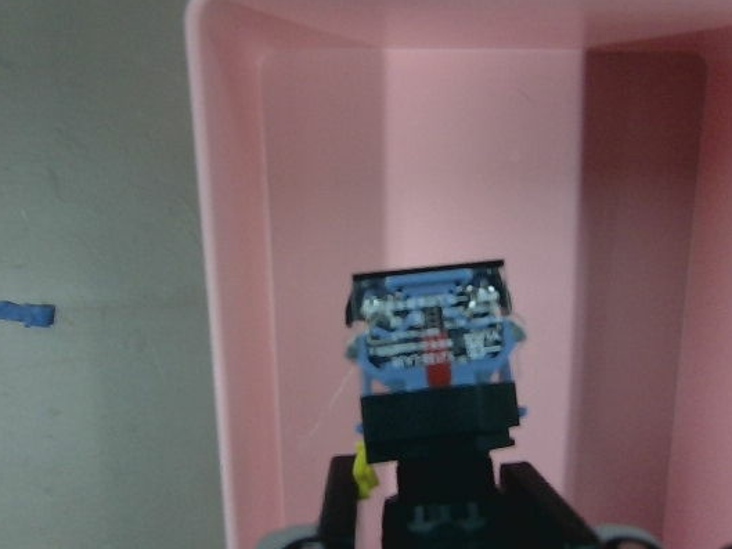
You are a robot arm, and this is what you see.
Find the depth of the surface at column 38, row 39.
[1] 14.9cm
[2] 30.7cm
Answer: [2] 30.7cm
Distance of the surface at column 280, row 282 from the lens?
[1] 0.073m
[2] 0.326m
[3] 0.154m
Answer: [2] 0.326m
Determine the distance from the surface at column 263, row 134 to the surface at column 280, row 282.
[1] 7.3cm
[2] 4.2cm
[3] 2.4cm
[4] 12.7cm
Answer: [1] 7.3cm
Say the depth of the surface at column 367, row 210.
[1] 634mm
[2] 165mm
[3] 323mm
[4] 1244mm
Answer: [3] 323mm
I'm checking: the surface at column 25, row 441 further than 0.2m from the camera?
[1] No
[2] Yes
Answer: [2] Yes
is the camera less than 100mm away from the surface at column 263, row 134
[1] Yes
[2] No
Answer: [2] No
